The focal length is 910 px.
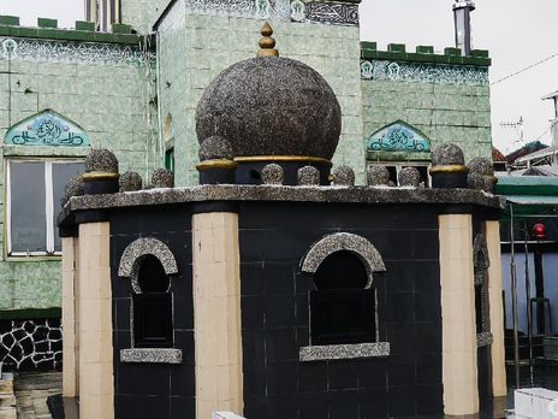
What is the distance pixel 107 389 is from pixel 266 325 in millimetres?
2500

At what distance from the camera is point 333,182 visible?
13.3 m

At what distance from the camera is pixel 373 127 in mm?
20884

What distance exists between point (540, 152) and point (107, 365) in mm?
27977

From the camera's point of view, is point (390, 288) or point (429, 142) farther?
point (429, 142)

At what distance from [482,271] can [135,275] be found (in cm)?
525

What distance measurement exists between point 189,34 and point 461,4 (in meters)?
8.95

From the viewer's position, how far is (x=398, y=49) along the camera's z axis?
21.4 metres

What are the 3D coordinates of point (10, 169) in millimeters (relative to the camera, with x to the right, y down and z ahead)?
(-5446, -817, 18697)

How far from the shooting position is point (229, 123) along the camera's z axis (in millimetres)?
13386

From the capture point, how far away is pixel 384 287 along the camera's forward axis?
12588mm

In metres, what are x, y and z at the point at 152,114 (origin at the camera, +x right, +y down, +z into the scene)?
(-2.73, -2.03, 19.76)

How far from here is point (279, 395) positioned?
39.2 ft

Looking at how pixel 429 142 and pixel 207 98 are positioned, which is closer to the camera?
pixel 207 98

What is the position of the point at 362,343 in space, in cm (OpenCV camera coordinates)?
(114, 183, 1242)

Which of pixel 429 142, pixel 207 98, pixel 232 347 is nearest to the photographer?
pixel 232 347

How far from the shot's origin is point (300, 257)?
40.1ft

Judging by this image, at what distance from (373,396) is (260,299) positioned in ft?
6.94

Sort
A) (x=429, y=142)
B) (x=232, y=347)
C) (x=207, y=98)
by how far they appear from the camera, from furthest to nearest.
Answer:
(x=429, y=142) → (x=207, y=98) → (x=232, y=347)

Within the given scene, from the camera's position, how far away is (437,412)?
12.7 meters

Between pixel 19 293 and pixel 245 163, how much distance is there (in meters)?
7.25

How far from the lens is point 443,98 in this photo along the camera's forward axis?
21630 millimetres
